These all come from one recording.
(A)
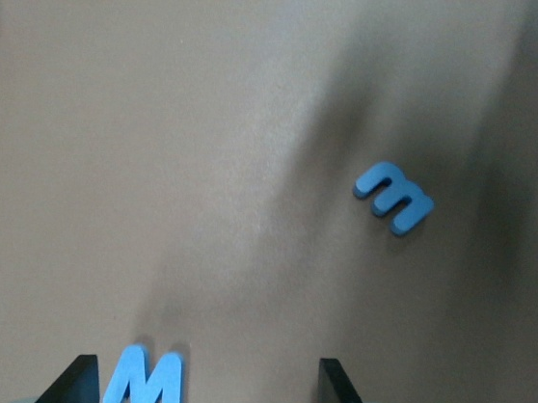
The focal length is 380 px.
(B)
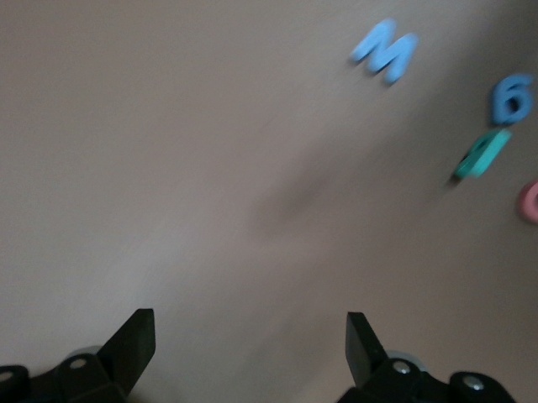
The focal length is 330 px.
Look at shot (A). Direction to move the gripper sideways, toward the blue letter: left.
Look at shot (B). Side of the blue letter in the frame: right.
